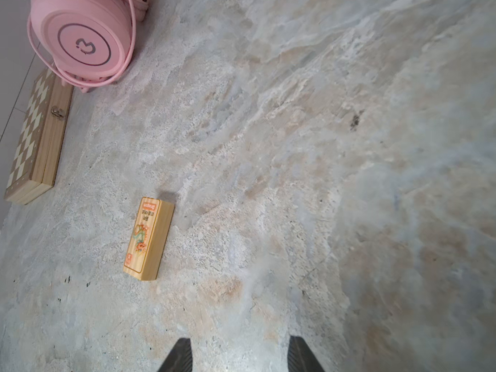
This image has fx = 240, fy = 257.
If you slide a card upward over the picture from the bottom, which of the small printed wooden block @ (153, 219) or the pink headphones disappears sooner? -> the small printed wooden block
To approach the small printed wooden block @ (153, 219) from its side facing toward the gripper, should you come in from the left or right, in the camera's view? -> right
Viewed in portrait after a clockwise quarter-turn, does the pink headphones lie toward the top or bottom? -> top
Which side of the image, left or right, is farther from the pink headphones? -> right
